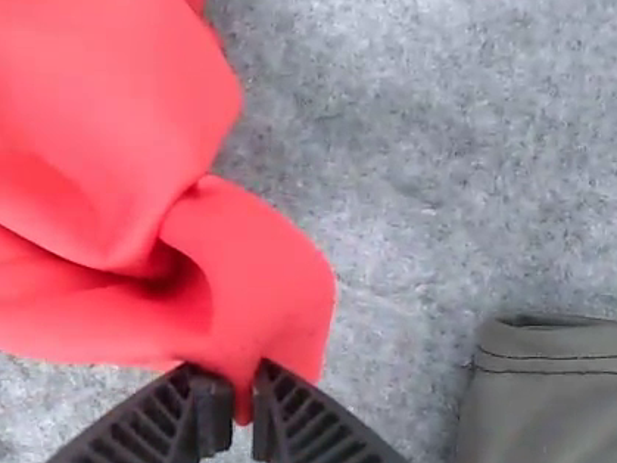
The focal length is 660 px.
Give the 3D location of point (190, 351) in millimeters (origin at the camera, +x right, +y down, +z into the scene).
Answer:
(-25, 26, 139)

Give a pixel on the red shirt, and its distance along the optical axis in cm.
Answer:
[50,131], 18.1 cm

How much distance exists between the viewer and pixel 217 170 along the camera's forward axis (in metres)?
0.238

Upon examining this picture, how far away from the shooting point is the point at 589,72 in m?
0.252

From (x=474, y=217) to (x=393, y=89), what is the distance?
0.056m

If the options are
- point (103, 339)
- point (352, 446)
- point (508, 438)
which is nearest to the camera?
point (352, 446)

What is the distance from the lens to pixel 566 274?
0.846 ft

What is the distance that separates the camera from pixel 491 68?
0.247m

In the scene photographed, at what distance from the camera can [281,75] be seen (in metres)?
0.238

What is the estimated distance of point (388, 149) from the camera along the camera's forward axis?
0.245m

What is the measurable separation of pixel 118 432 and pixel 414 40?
184mm

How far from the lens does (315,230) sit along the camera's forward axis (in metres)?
0.245

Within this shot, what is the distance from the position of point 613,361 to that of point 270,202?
0.444ft

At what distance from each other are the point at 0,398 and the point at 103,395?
37mm

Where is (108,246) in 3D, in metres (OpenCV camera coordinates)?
(-0.050, 0.004, 0.165)

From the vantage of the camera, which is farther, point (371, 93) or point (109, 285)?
point (371, 93)

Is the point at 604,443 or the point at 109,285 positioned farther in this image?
the point at 604,443

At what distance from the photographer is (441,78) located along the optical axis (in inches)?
9.66
